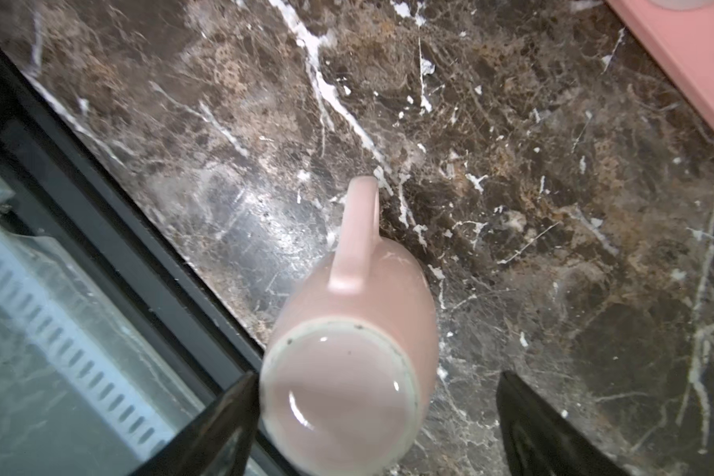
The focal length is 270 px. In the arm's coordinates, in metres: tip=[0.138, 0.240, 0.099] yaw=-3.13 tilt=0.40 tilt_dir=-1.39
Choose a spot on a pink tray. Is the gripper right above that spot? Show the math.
Pink tray: at (686, 53)
Where the gripper would land: (375, 387)
Offset right in the picture ≈ 0.180 m
Offset up in the picture ≈ 0.147 m
Picture right, in the arm's axes = (cos(yaw), sin(yaw)) = (cos(-3.13), sin(-3.13)) = (-1.000, -0.012)
Picture up, in the arm's axes = (-sin(yaw), cos(yaw)) = (0.012, -1.000)
Move = offset right × picture right + offset up × picture up = 0.180 × (-1.000, -0.012) + 0.147 × (0.012, -1.000) = (-0.178, -0.149) m
Goal = tip + move = (0.138, 0.240) + (-0.178, -0.149) = (-0.040, 0.091) m
Distance to move = √((-0.178)² + (-0.149)²) = 0.232 m
Lined up (within 0.02 m)? 0.232 ≥ 0.02, so no
